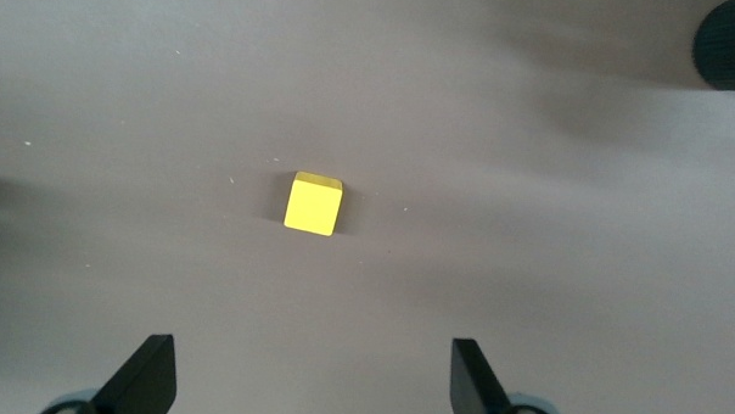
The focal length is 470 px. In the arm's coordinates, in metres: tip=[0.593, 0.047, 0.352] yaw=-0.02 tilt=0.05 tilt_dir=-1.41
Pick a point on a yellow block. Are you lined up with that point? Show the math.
Yellow block: at (314, 200)
Where the gripper would land: (331, 185)
Error right in the picture ~ -0.018 m
Error up in the picture ~ -0.013 m
Picture right, in the arm's axes = (cos(yaw), sin(yaw)) = (cos(-0.02), sin(-0.02)) = (1.000, -0.020)
Picture up, in the arm's axes = (-sin(yaw), cos(yaw)) = (0.020, 1.000)
Move = error right * picture right + error up * picture up = -0.018 * (1.000, -0.020) + (-0.013) * (0.020, 1.000) = (-0.018, -0.013) m
New position = tip + move = (0.593, 0.047) + (-0.018, -0.013) = (0.575, 0.034) m
Length of the move = sqrt((-0.018)**2 + (-0.013)**2) = 0.022 m
Lined up (within 0.02 m)? 0.022 >= 0.02, so no
